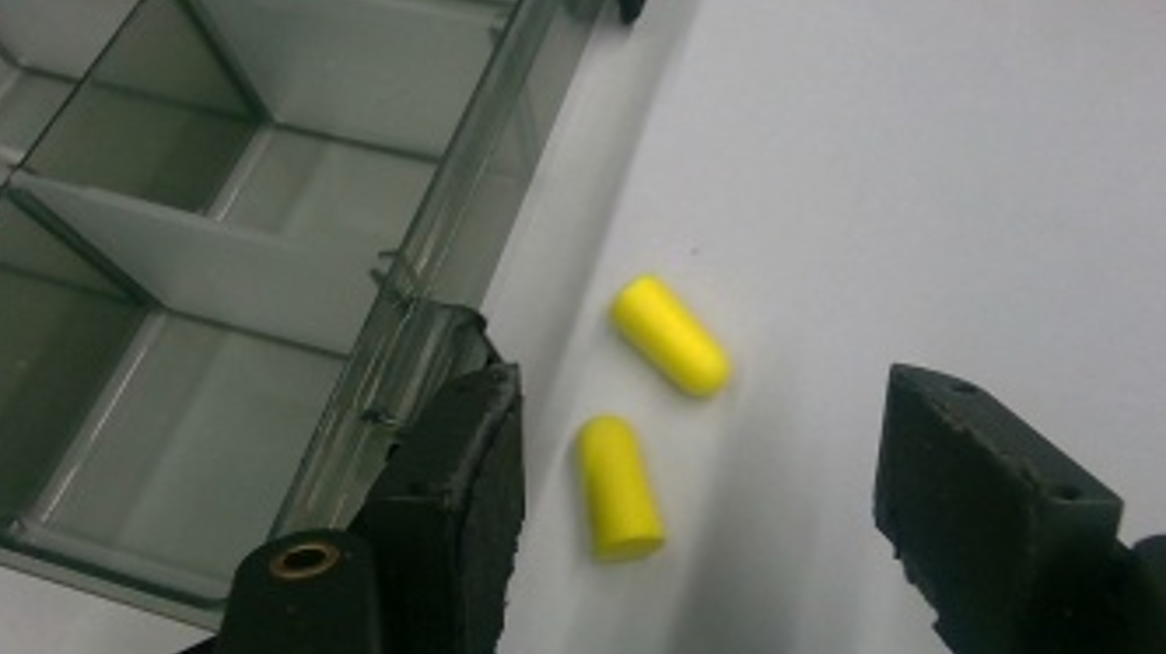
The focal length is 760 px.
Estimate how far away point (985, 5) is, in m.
0.186
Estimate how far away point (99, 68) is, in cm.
12.6
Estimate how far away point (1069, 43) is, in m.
0.182
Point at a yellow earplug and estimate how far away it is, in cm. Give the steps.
Position in the image: (656, 320)
Endpoints: (624, 289), (720, 385)
Size in pixels = √((720 − 624)² + (385 − 289)²) = 136 px
Actual size ≈ 2.5 cm
Depth = focal length × actual size / size in pixels = 760 × 2.5 / 136 = 14.0 cm
